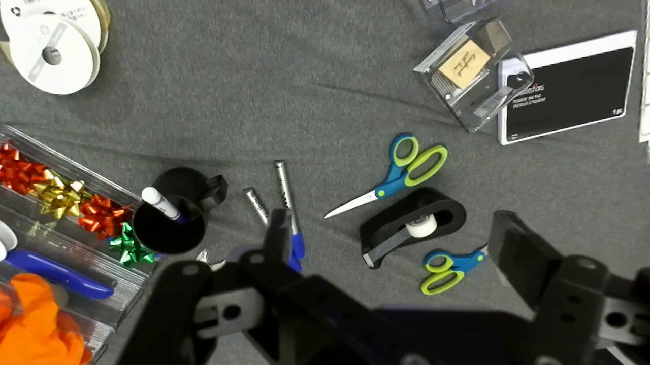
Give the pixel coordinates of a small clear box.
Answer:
(469,108)

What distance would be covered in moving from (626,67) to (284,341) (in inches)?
26.36

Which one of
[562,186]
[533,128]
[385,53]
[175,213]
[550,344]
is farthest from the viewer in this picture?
[562,186]

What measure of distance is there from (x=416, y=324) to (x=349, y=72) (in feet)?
1.47

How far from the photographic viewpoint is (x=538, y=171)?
608mm

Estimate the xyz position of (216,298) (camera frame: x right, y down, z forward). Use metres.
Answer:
(-0.032, 0.033, 0.108)

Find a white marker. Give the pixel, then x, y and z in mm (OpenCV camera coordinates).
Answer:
[161, 204], at (-180, 22, 411)

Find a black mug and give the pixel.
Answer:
(170, 233)

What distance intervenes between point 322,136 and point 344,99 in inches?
2.31

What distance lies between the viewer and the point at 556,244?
2.244ft

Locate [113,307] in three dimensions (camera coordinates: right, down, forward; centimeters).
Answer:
(-30.4, 17.8, 53.7)

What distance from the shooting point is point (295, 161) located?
0.54m

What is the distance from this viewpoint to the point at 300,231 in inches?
22.97

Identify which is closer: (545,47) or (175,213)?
(175,213)

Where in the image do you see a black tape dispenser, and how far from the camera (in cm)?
(414,223), 55.5 cm

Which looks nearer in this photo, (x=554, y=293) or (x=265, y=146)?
(x=554, y=293)

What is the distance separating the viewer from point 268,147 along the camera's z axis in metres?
0.52

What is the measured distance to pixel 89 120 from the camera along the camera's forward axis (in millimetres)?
475

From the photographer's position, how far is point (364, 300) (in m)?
0.67

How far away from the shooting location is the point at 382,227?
0.56 m

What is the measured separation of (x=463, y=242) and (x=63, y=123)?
2.048ft
